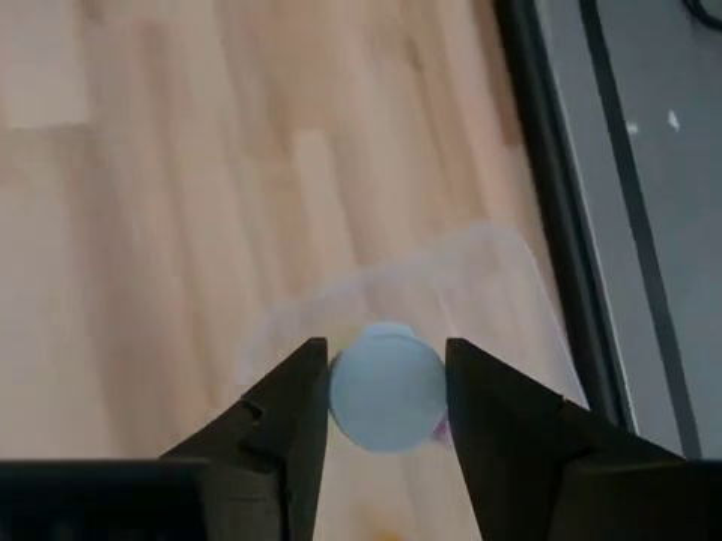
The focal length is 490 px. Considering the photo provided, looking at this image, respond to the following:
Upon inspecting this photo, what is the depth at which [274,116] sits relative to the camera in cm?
27.1

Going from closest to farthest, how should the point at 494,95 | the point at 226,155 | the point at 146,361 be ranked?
the point at 146,361
the point at 226,155
the point at 494,95

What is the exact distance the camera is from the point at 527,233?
31.7cm

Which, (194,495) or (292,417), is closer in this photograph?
(194,495)

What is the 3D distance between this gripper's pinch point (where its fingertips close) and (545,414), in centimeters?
4.3

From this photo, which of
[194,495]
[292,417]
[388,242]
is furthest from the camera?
[388,242]

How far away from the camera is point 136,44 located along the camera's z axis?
0.251m

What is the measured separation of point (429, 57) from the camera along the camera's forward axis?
0.305 m

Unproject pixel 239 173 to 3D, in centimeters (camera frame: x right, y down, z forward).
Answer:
(-6.5, -5.2, 26.2)

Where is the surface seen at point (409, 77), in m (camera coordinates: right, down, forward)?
(0.030, -0.118, 0.300)

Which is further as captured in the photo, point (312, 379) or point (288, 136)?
point (288, 136)

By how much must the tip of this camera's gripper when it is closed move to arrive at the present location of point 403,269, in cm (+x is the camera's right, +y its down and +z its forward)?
(1.8, -2.0, 17.8)

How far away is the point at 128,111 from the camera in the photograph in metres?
0.247

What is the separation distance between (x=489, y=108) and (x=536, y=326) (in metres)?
0.142

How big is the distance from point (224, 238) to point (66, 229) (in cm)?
7.5

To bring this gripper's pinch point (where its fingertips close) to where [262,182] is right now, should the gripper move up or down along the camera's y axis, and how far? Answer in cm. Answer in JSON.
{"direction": "up", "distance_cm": 6.7}

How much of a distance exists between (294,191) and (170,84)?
0.085 metres

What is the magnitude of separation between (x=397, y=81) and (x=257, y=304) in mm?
157

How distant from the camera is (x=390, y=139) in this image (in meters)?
0.292

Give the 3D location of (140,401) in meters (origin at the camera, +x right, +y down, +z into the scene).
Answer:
(-0.109, 0.065, 0.237)

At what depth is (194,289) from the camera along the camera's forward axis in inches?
9.82

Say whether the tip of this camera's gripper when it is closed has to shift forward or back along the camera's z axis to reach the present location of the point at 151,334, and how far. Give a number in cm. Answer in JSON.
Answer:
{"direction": "forward", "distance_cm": 13.2}

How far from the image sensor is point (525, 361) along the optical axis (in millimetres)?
309

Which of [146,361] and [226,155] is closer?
[146,361]

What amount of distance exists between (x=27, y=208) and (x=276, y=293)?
12.6 cm

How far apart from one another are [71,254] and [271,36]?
0.159 metres

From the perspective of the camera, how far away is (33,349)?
8.82 inches
